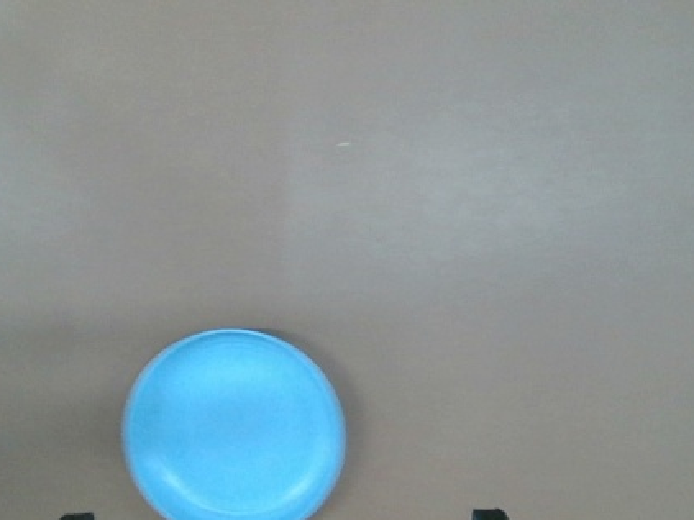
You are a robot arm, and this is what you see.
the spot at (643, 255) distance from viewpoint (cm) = 58
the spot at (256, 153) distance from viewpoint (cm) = 58
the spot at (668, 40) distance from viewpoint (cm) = 57
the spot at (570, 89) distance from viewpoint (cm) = 57
